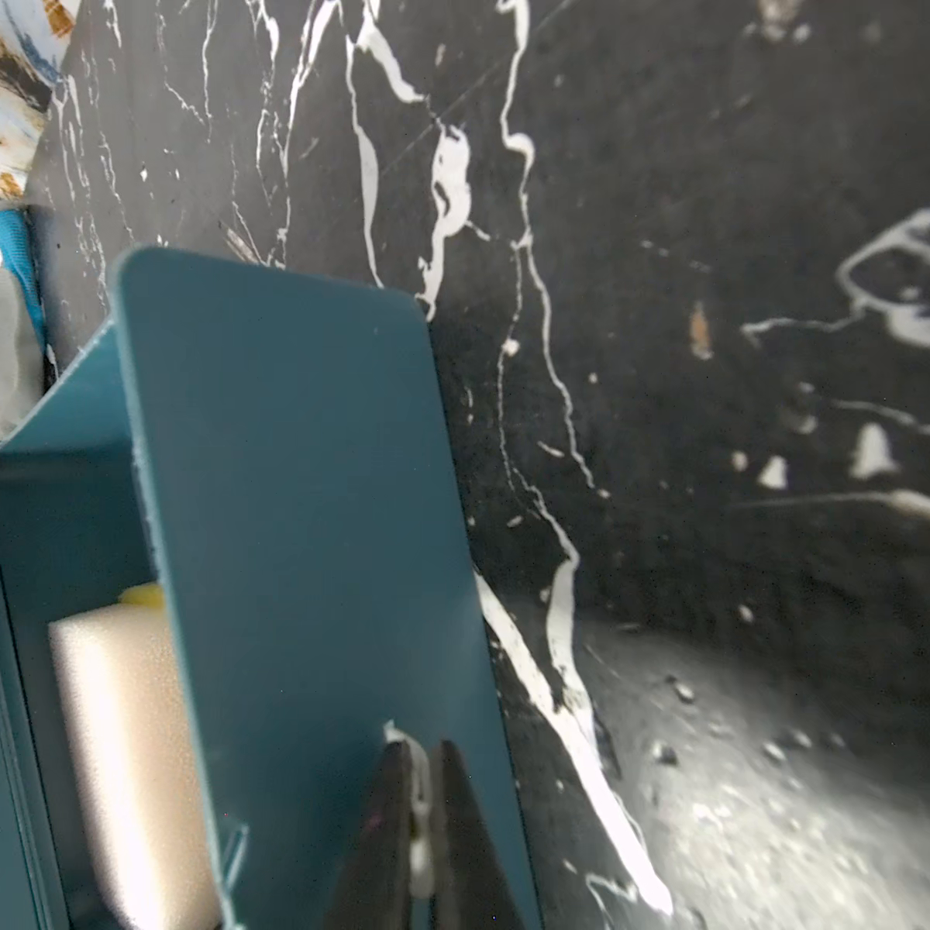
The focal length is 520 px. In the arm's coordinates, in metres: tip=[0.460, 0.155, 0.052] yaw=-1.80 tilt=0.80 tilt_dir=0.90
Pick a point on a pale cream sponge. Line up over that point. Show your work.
Pale cream sponge: pixel (113, 644)
Going straight down, the gripper lands at: (530, 689)
Gap right in the image ≈ -0.133 m
Gap up in the image ≈ -0.017 m (as if seen from straight overhead; perspective puts the point's pixel above the landing spot)
Image right, in the arm's axes = (cos(yaw), sin(yaw)) = (cos(-1.80), sin(-1.80)) = (-0.227, -0.974)
Image up, in the arm's axes = (-sin(yaw), cos(yaw)) = (0.974, -0.227)
Move = gap right · image right + gap up · image up = -0.133 · (-0.227, -0.974) + (-0.017) · (0.974, -0.227) = (0.014, 0.133) m
New position = tip + move = (0.460, 0.155) + (0.014, 0.133) = (0.474, 0.288) m
Length of the move = √(0.014² + 0.133²) = 0.134 m
Lined up to begin with (within 0.02 m)? 0.134 ≥ 0.02, so no
